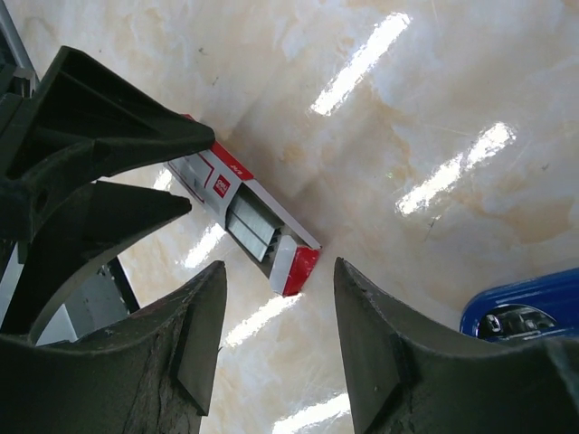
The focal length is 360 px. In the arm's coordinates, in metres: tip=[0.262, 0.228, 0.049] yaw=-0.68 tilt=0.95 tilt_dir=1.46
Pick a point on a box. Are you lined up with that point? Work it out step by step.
Box: pixel (284, 250)
Spot straight below the gripper: (326, 253)
Gap right in the picture ≈ -0.018 m
Gap up in the picture ≈ 0.001 m
Picture right, in the arm's axes = (cos(yaw), sin(yaw)) = (cos(-0.68), sin(-0.68)) = (0.778, -0.629)
Picture up, in the arm's axes = (-sin(yaw), cos(yaw)) = (0.629, 0.778)
Move = gap right · picture right + gap up · picture up = -0.018 · (0.778, -0.629) + 0.001 · (0.629, 0.778) = (-0.013, 0.012) m
Target = tip + move = (0.262, 0.228) + (-0.013, 0.012) = (0.249, 0.240) m
Distance to move = √((-0.013)² + 0.012²) = 0.018 m
Lined up (within 0.02 m)? 0.018 < 0.02, so yes
